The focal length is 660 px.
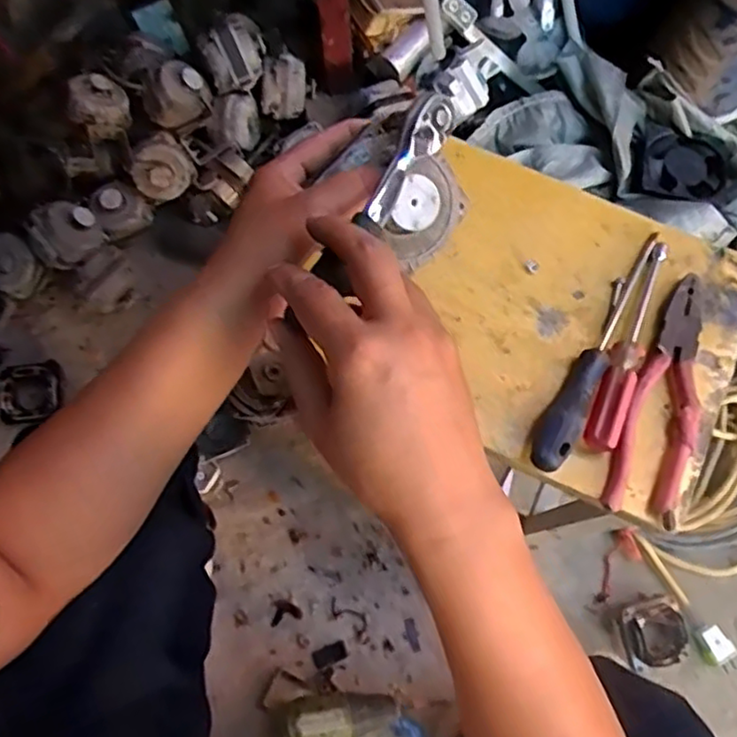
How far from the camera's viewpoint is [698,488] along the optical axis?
891 mm

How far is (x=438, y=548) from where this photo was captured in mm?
289

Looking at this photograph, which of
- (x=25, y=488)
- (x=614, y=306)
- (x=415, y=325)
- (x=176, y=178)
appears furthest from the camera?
(x=176, y=178)

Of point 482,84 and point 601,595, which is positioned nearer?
point 601,595

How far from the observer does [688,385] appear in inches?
19.21

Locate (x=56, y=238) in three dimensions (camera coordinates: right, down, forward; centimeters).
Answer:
(-40.0, -16.6, 85.1)

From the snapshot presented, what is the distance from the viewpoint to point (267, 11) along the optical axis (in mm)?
1031

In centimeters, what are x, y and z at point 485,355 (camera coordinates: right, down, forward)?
(8.8, -1.0, 50.1)

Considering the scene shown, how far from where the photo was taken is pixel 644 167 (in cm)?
96.0

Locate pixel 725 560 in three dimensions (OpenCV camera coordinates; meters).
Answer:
(0.478, 0.256, 0.889)

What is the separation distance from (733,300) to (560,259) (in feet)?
0.458

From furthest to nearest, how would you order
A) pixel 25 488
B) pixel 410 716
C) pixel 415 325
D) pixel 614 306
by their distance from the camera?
pixel 410 716, pixel 614 306, pixel 25 488, pixel 415 325

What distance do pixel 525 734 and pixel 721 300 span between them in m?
0.377

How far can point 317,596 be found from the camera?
861 mm

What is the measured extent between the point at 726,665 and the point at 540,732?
2.308ft

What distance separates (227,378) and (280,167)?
0.421 feet

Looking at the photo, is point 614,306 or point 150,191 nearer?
point 614,306

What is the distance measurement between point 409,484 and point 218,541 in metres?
0.682

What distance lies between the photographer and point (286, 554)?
0.882m

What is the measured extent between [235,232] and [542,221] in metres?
0.281

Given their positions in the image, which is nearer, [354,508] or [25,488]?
[25,488]

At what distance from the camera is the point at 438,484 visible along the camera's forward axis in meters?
0.283

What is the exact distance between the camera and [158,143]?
907 mm
